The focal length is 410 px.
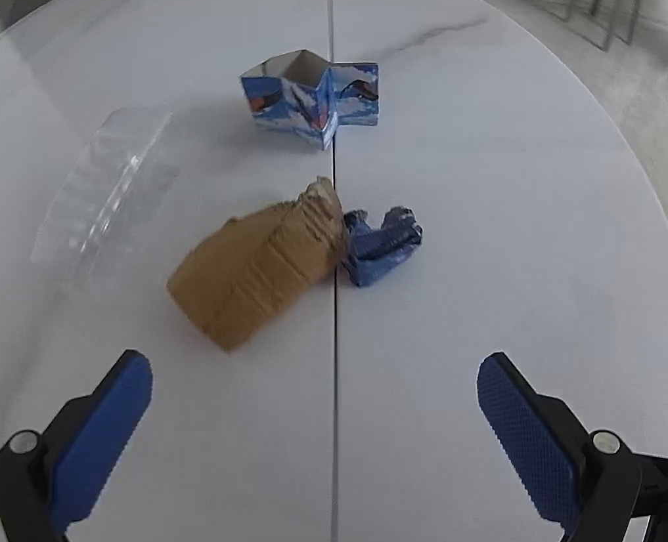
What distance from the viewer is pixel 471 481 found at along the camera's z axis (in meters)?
0.174

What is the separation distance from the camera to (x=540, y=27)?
1.538m

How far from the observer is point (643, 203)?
23.1 centimetres

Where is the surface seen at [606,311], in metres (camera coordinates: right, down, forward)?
(0.164, 0.026, 0.203)

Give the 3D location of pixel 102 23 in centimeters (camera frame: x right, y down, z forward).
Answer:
(-32.0, -34.3, 41.8)

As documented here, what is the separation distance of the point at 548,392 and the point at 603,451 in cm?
13.7

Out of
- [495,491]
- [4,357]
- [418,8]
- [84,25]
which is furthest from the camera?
[84,25]

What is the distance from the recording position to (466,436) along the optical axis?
184 mm

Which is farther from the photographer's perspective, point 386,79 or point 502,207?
point 386,79

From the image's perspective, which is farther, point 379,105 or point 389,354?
point 379,105

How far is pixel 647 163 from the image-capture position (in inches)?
45.37

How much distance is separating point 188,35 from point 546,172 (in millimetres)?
374

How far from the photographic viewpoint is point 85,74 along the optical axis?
359 mm

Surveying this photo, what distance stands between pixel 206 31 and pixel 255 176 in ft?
0.751

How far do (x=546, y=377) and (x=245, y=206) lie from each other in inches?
8.17

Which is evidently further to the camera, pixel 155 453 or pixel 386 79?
pixel 386 79

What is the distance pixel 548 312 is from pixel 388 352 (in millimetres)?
95

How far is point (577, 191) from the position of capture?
23.9 cm

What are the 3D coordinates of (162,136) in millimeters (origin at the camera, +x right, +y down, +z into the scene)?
(-137, -107, 291)

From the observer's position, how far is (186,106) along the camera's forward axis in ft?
0.999

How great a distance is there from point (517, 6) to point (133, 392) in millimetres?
2311

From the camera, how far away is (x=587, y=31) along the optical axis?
60.29 inches

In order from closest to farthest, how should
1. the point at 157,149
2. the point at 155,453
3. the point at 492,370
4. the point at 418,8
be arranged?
the point at 492,370 → the point at 155,453 → the point at 157,149 → the point at 418,8
